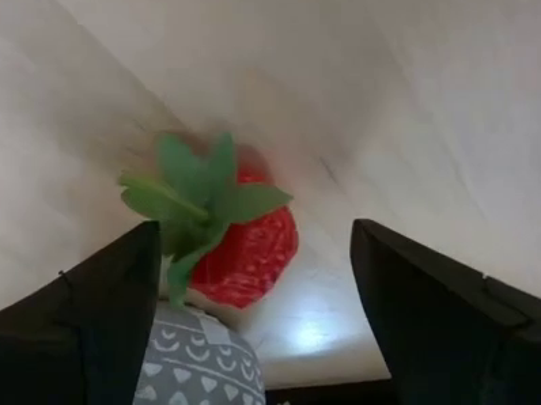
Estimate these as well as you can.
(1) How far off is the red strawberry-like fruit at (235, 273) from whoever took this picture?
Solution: Somewhere near 11.3 cm.
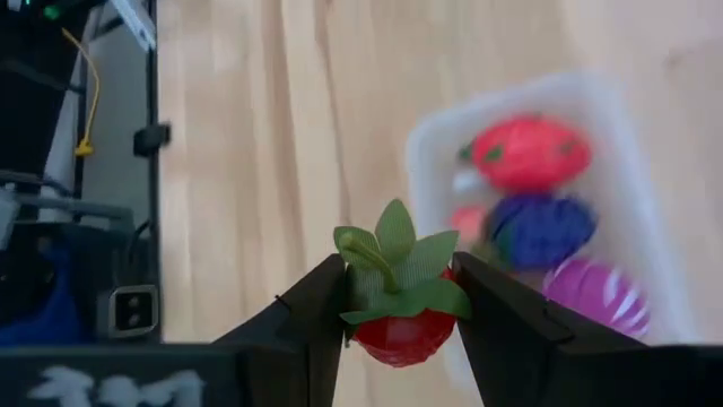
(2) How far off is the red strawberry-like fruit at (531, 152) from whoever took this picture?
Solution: Somewhere near 21.4 cm.
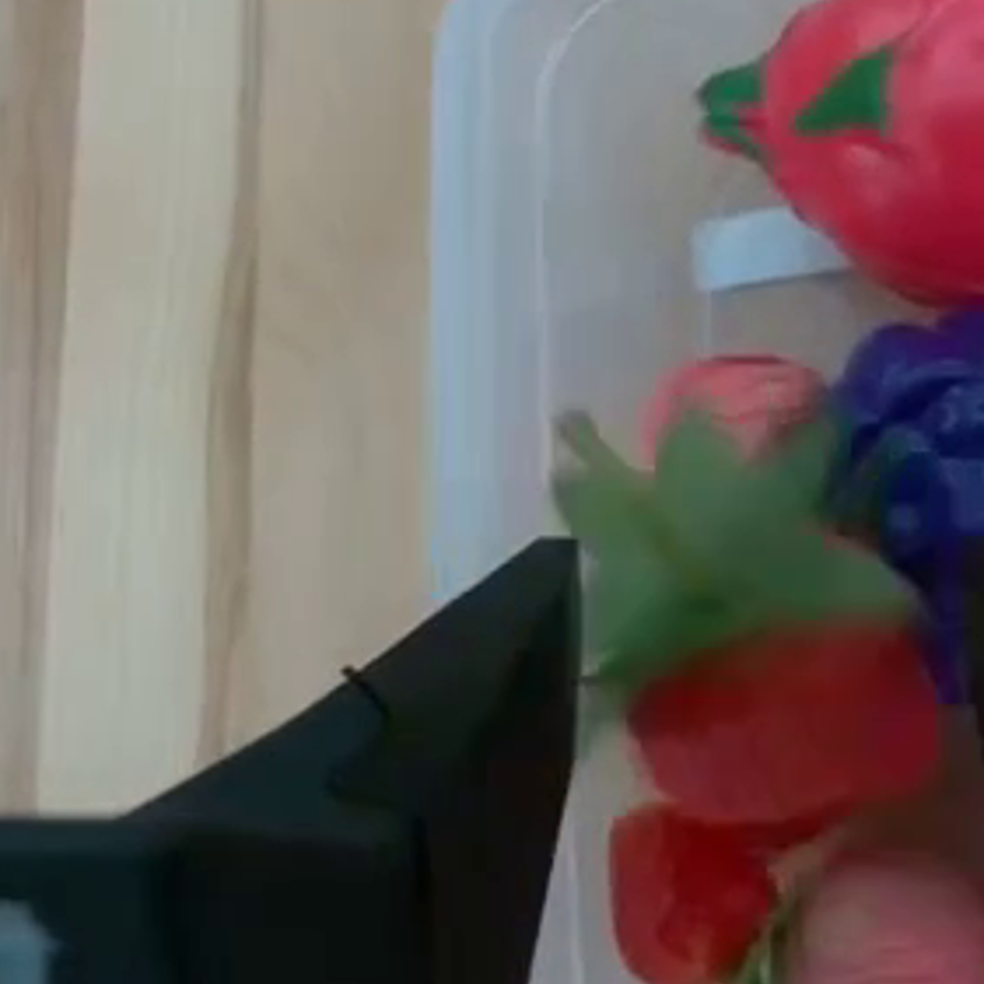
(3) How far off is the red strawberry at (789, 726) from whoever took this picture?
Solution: Somewhere near 12.4 cm.
